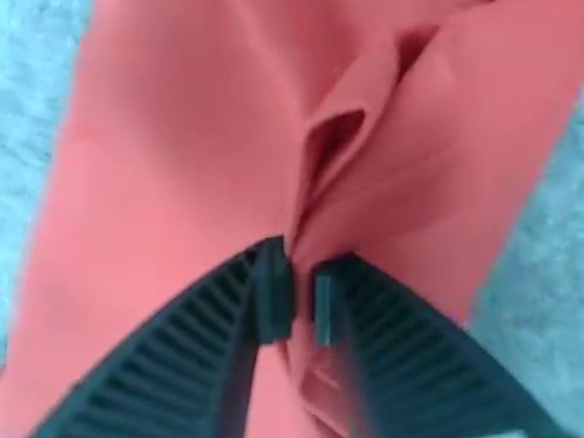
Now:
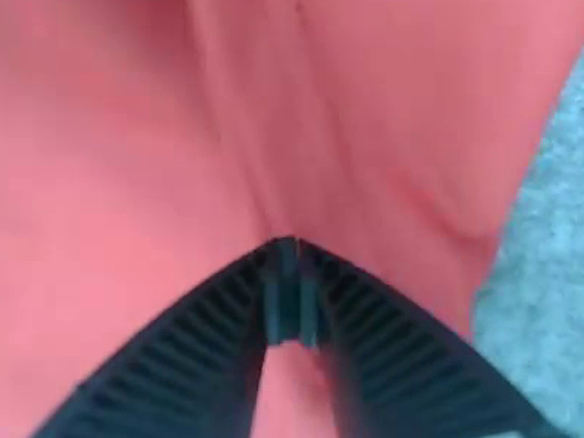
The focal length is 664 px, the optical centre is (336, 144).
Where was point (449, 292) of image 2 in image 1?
hidden
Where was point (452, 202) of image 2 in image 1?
hidden
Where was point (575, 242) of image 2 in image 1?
[576, 379]
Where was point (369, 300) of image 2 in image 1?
on the gripper
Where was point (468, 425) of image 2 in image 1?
on the gripper
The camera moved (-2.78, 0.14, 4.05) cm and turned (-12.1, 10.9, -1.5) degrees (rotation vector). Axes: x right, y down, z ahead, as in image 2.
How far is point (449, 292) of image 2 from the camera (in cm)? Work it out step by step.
Same point in image 1: hidden, so can't triangulate
Depth ≈ 14.9 cm
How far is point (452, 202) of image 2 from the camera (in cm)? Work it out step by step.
Same point in image 1: hidden, so can't triangulate
Depth ≈ 14.2 cm
